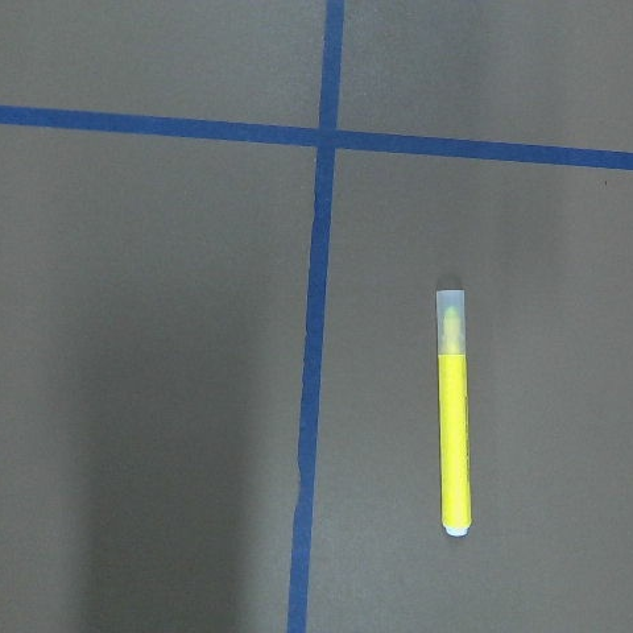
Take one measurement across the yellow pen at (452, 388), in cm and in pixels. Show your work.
Real size ≈ 13.7 cm
Edge pixels: (450, 289), (457, 535)
Size in pixels = √((457 − 450)² + (535 − 289)²) = 246 px
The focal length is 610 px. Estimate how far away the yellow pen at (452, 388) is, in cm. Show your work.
Distance from the camera = focal length × real size ÷ size in pixels = 610 × 13.7 ÷ 246 = 34.0 cm
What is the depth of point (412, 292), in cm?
34.3
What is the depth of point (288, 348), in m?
0.34
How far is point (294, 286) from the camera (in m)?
0.34
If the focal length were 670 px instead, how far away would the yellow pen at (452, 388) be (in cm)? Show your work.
Distance from the camera = focal length × real size ÷ size in pixels = 670 × 13.7 ÷ 246 = 37.3 cm
